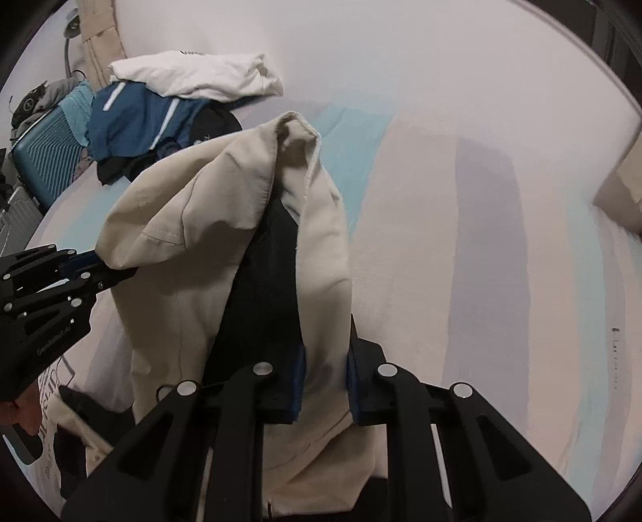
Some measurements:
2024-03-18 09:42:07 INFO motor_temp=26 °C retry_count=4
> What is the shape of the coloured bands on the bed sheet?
Long stripes
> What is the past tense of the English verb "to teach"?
Taught
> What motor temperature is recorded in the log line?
26 °C
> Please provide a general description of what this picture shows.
Black gripper jaws are positioned at a beige garment with a dark interior on a striped bed, with a pile of folded clothes and a suitcase in the background.
> Check whether the distance from the camera to the beige jacket at (x=193, y=209) exceeds 8 cm.
yep
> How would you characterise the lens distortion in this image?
Wide-angle, with curved edges
